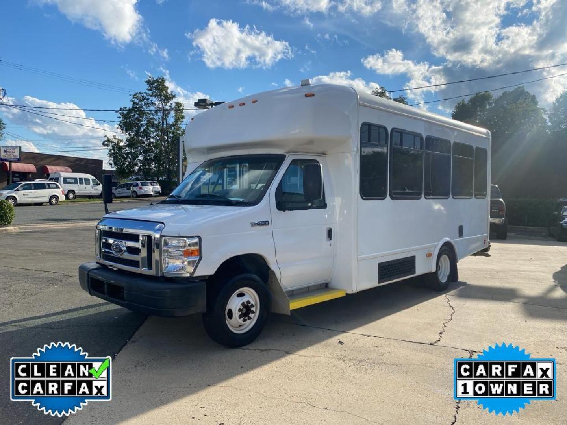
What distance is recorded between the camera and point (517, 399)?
3.78 meters

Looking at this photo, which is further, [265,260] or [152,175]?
[152,175]

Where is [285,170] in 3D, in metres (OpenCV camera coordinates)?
(0.03, -0.50, 5.23)

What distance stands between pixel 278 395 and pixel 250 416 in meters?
0.42

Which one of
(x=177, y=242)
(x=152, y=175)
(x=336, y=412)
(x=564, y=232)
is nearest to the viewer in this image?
(x=336, y=412)

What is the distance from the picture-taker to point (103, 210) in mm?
25734

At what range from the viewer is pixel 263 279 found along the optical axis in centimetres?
515

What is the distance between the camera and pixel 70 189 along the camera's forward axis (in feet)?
118

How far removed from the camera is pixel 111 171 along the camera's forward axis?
54125 mm

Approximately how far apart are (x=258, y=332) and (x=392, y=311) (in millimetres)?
2489

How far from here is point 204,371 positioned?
432cm

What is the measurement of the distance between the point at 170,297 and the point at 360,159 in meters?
3.07

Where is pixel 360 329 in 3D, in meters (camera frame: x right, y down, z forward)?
(1.00, 1.53, 5.64)

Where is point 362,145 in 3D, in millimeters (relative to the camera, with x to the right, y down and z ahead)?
(1070, -905, 5836)

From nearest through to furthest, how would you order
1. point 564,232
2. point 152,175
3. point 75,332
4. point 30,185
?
point 75,332 → point 564,232 → point 30,185 → point 152,175

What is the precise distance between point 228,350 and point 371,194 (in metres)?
2.84

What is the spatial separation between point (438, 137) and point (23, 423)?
272 inches

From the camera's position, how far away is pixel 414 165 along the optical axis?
691 cm

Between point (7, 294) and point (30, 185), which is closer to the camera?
point (7, 294)

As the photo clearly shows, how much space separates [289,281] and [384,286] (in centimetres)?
359

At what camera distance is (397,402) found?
3.72 metres

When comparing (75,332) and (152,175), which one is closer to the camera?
(75,332)

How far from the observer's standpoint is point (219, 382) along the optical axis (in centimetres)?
409
